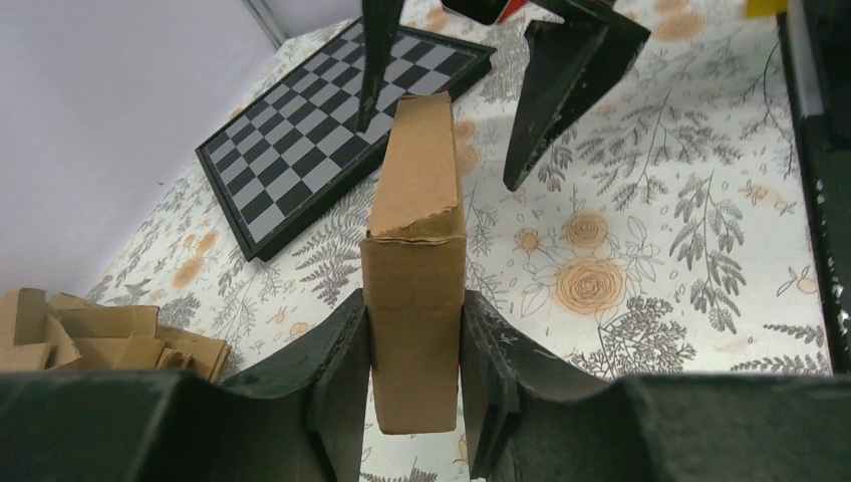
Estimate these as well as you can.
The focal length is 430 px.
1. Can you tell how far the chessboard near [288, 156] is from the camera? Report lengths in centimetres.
It's about 47.9 cm away.
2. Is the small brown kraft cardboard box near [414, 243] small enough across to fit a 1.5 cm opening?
No
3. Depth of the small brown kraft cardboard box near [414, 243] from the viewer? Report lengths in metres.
Close to 0.105 m.
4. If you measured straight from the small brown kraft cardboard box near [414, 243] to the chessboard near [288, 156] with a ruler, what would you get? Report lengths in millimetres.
Around 415 mm.
